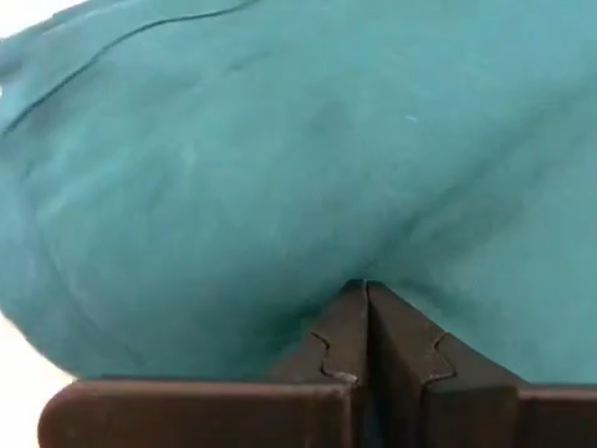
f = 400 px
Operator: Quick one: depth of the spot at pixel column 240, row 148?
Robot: About 0.113 meters from the camera.
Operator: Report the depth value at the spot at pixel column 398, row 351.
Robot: Maybe 0.068 meters.
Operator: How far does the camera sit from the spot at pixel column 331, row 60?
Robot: 0.121 meters, roughly.
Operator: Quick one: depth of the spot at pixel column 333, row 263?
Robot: I'd say 0.103 meters.
